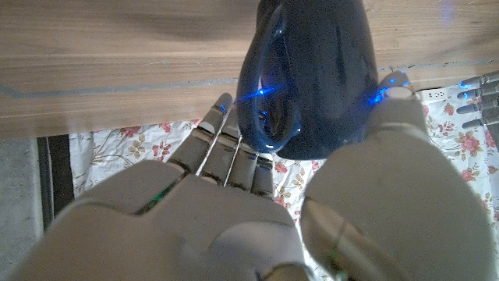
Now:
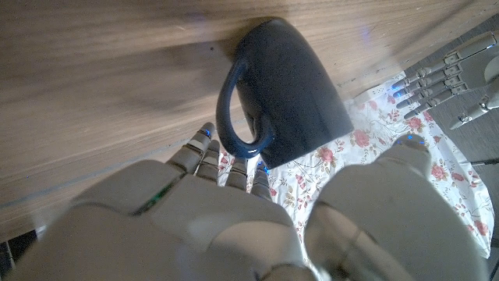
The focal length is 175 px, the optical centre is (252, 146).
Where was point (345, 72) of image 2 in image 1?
[406, 49]
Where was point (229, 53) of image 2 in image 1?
out of view
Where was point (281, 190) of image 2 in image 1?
[292, 170]
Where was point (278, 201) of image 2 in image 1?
[286, 180]
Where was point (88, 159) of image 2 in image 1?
[106, 67]
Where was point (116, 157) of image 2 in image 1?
[134, 75]
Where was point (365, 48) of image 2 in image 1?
[444, 15]
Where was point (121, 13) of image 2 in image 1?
out of view
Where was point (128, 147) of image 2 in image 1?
[146, 66]
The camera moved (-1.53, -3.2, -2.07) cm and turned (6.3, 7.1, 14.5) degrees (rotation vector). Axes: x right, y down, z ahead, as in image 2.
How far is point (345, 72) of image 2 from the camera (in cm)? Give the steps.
Match in image 1: (406, 49)
Lens distortion: small, but non-square pixels can throw off triangulation
Depth by eye ~ 37.8 cm
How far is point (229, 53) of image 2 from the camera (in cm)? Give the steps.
Match in image 1: out of view, so can't triangulate
Depth by eye ~ 15.9 cm
